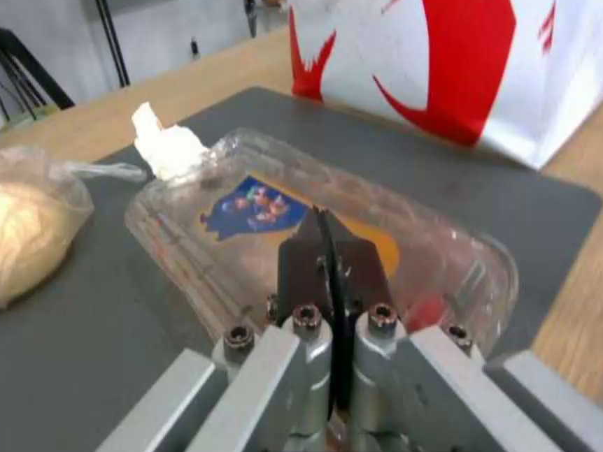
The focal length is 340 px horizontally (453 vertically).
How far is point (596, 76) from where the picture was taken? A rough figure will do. 27cm
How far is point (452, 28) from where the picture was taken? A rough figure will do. 24cm
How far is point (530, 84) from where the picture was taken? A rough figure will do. 24cm
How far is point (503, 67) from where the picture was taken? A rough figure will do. 24cm
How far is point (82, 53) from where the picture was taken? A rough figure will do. 253cm
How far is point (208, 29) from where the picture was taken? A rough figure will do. 320cm
